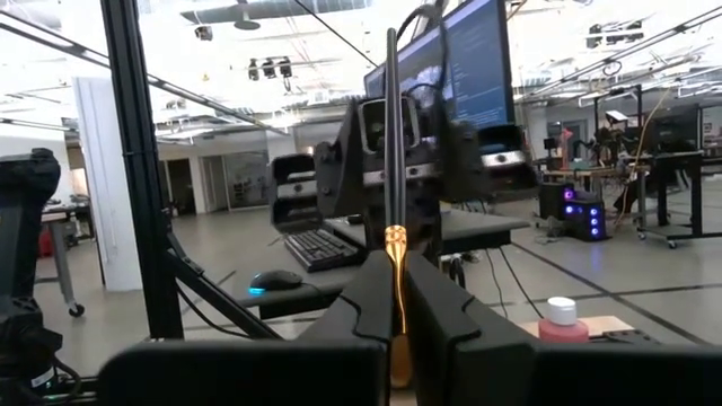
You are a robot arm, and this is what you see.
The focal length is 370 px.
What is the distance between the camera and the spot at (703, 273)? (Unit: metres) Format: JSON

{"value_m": 3.12}

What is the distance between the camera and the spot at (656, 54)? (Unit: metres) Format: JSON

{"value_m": 4.83}

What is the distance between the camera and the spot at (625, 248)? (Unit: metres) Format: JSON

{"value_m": 4.02}

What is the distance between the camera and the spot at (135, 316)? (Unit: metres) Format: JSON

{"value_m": 3.22}

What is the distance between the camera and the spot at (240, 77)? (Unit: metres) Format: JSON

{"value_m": 4.83}

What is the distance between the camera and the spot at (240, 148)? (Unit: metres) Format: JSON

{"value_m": 5.29}

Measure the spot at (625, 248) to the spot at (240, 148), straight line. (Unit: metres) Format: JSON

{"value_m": 5.01}

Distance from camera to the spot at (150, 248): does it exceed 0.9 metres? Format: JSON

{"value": false}

